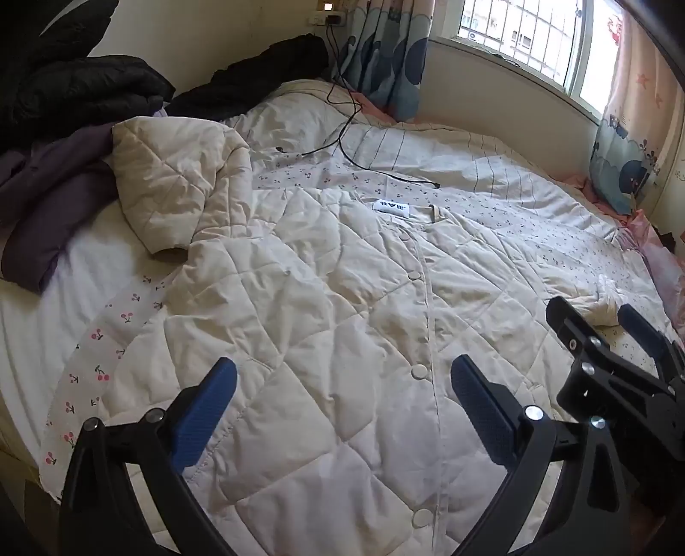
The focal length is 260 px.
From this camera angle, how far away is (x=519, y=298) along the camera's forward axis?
33.1cm

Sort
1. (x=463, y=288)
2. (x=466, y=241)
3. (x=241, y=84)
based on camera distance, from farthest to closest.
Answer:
(x=241, y=84), (x=466, y=241), (x=463, y=288)

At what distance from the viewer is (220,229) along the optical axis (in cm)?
28.9

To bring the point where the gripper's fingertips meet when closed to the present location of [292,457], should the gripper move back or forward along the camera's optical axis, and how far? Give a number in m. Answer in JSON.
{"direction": "forward", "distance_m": 0.023}

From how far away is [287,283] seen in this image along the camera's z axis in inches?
10.60

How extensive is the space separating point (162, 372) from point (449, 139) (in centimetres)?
99.9

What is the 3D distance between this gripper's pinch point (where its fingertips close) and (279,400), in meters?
0.093

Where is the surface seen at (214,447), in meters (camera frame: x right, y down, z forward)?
(-0.095, 0.117, 0.151)

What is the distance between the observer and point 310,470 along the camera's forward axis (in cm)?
14.9

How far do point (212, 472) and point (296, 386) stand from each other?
99mm

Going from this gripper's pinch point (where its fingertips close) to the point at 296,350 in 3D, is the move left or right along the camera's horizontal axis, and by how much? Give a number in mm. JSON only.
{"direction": "left", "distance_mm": 41}

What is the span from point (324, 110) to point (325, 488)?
0.836 m

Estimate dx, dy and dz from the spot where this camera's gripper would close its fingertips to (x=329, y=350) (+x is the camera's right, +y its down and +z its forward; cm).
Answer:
(-1.2, 2.2, 10.3)

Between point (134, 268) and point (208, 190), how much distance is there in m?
0.138

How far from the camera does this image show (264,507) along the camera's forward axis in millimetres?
122

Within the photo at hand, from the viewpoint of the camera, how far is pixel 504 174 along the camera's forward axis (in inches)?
25.48

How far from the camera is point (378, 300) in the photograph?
28.9 centimetres

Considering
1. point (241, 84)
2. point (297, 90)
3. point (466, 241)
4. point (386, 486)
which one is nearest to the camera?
point (386, 486)

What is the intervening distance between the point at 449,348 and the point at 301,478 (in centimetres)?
19.5

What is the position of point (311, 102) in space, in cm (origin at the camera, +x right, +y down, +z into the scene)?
(-9.3, -54.4, 63.7)

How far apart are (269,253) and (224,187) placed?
4.75 inches

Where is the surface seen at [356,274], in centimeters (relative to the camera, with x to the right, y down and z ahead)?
(1.5, -1.5, 31.0)

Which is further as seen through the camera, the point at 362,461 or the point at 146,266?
the point at 146,266

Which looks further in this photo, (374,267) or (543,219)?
(543,219)

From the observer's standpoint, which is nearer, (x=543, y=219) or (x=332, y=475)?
(x=332, y=475)

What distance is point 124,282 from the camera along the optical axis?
23.4 centimetres

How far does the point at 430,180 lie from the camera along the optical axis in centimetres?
61.8
